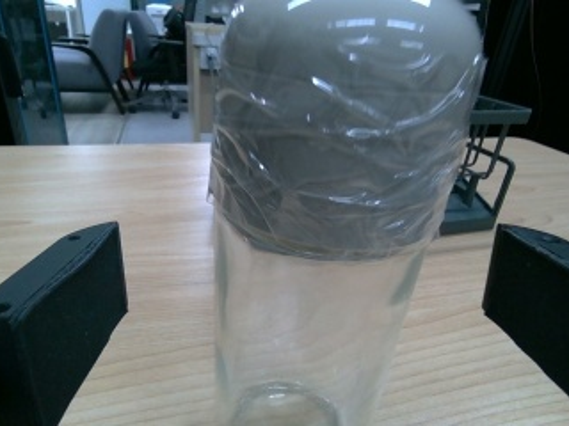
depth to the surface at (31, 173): 0.377 m
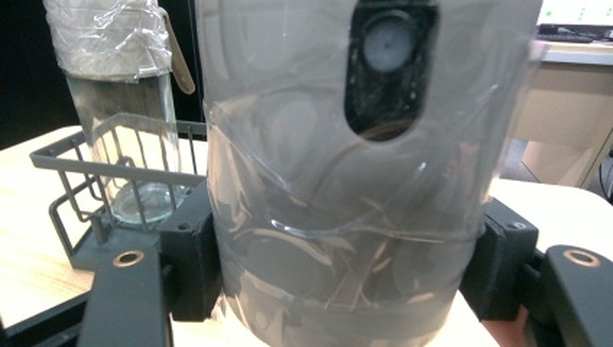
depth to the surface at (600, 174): 1.479 m
